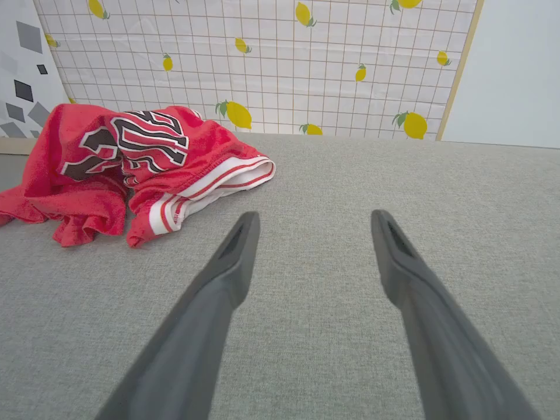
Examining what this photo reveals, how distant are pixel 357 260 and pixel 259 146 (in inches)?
9.69

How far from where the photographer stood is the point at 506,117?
984mm

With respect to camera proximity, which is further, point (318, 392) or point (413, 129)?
point (413, 129)

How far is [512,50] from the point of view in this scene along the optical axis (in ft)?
2.778

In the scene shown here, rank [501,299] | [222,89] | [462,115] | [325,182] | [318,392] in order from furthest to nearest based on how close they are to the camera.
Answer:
1. [462,115]
2. [222,89]
3. [325,182]
4. [501,299]
5. [318,392]

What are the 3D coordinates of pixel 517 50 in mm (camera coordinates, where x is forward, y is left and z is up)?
(845, -802, 541)

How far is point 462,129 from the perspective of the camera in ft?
3.395

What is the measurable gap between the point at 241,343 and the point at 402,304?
14.0cm

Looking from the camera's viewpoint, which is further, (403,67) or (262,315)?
(403,67)

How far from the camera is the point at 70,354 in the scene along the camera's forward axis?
190 millimetres

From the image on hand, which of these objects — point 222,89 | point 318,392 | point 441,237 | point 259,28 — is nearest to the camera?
point 318,392

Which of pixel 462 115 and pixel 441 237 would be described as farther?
pixel 462 115

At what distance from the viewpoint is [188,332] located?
2.58 inches

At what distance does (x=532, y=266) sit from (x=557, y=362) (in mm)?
83

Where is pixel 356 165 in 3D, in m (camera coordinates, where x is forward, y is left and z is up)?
(0.356, -0.099, 0.058)

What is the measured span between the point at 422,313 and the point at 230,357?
0.151 metres

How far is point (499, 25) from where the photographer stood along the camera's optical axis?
0.812 metres

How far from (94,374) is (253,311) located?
0.102 metres

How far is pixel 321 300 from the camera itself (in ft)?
0.679

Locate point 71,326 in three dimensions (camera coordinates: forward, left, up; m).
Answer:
(0.204, 0.142, -0.080)

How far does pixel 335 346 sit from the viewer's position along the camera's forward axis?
18.4cm

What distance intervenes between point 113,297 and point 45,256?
0.091 meters

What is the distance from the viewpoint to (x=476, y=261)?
227mm
